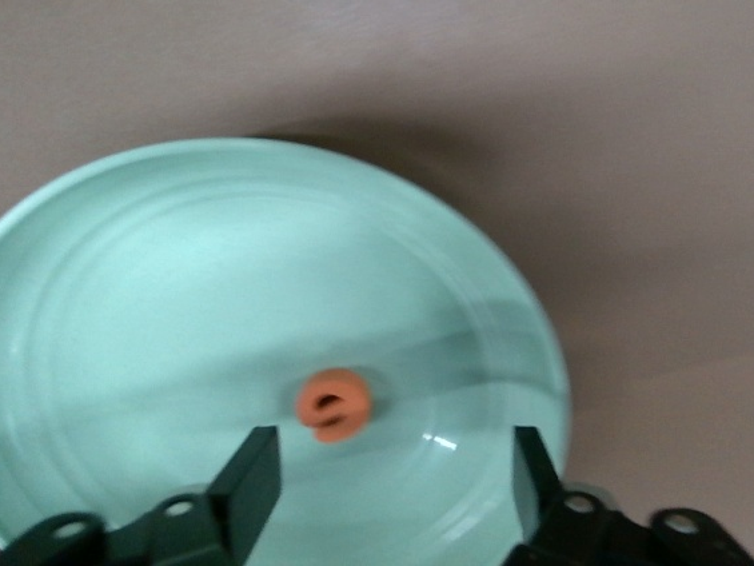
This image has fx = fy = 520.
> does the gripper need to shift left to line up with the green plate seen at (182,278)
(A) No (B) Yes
B
